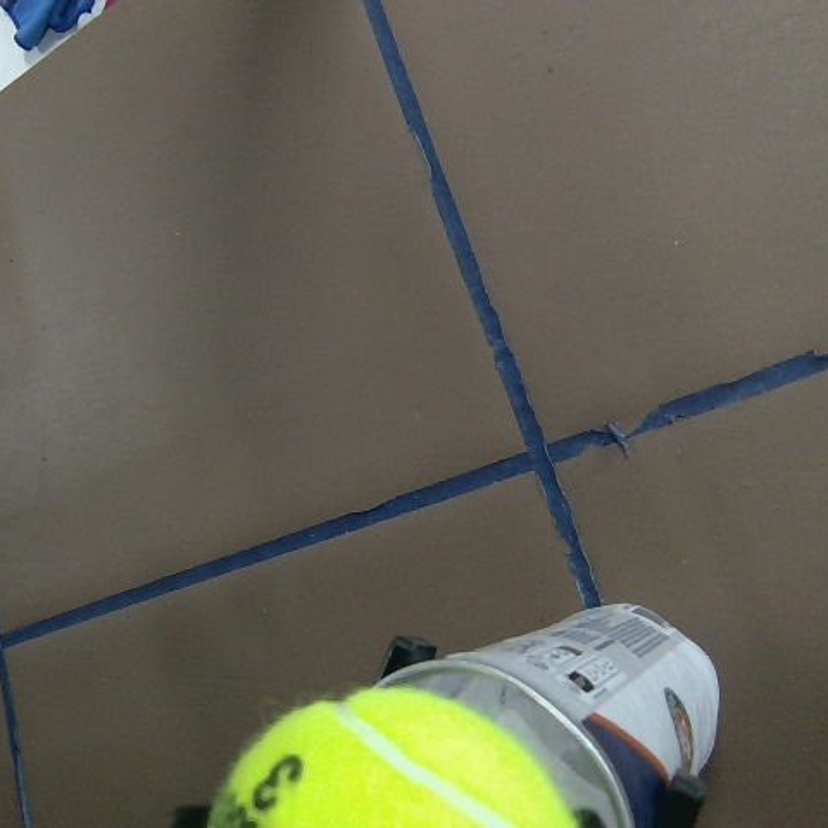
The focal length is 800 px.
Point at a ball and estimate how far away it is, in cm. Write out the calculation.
Pixel: (404, 758)
Edge pixels: (240, 758), (533, 758)
Size in the image = 533 - 240 = 293 px
True size ≈ 5.2 cm
Depth = focal length × true size / size in the image = 800 × 5.2 / 293 = 14.2 cm
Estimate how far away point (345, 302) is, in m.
0.455
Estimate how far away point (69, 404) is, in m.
0.551
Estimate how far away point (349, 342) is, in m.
0.452
